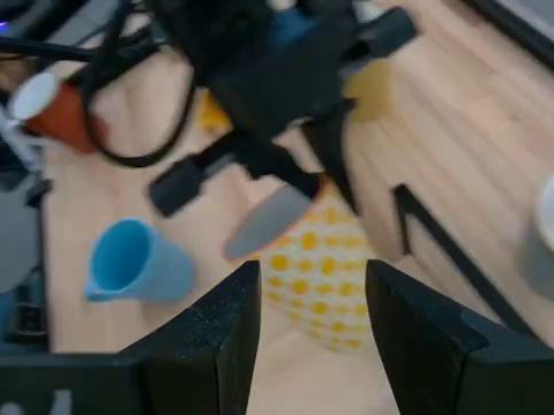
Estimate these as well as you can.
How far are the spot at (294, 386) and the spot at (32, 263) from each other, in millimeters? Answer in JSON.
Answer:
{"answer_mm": 490}
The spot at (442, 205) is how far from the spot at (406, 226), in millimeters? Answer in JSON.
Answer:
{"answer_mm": 138}
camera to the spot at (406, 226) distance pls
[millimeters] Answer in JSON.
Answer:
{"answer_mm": 294}
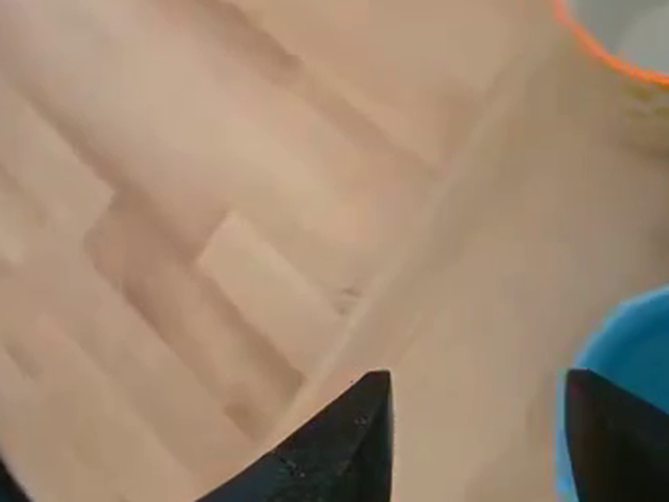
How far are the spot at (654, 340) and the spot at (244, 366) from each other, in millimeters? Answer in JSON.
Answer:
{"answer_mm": 231}
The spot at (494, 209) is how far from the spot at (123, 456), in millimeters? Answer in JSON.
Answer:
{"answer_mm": 283}
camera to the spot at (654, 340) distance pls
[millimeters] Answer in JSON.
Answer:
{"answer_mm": 241}
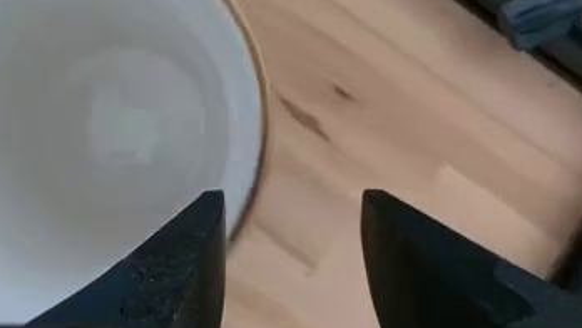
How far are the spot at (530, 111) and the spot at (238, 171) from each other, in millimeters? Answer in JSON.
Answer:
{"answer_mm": 187}
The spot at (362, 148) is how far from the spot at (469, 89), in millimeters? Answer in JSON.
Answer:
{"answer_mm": 58}
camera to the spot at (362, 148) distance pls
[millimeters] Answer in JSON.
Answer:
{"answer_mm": 251}
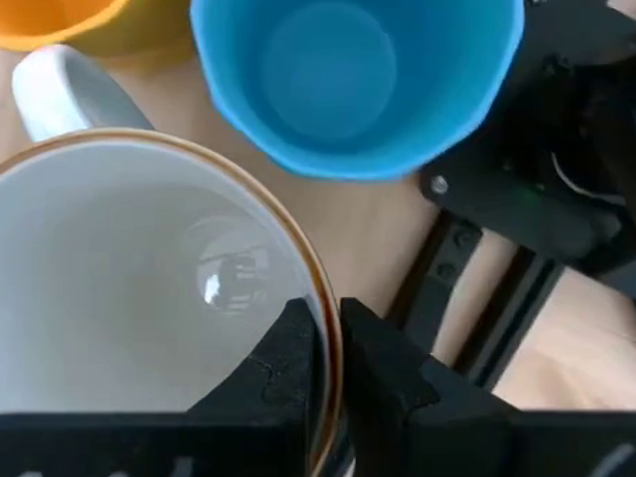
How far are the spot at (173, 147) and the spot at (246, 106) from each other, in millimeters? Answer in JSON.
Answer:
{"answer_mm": 56}
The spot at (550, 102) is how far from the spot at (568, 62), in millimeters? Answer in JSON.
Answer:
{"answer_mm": 17}
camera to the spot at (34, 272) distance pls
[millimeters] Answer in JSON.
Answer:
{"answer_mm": 110}
